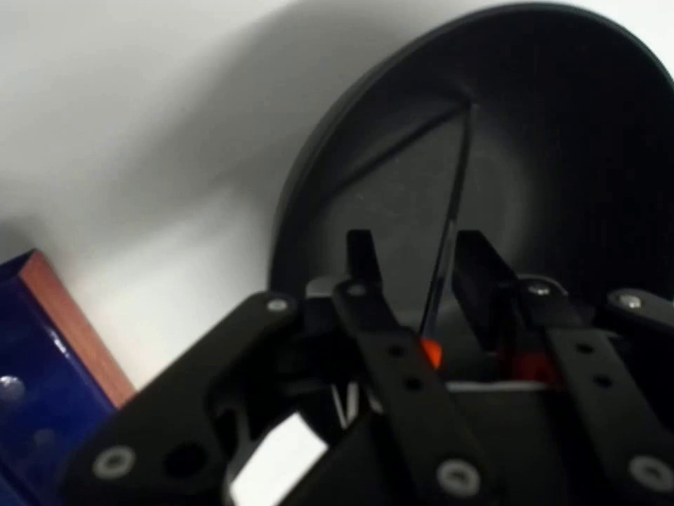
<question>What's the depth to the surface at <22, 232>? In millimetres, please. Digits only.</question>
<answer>228</answer>
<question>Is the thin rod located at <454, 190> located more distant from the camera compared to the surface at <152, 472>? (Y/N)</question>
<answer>Y</answer>
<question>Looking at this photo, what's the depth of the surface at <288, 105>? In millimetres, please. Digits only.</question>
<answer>255</answer>
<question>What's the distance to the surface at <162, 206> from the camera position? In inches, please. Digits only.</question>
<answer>9.7</answer>
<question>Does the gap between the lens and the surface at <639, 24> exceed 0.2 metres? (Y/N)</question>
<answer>Y</answer>
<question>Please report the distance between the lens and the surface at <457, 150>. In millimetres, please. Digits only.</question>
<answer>268</answer>
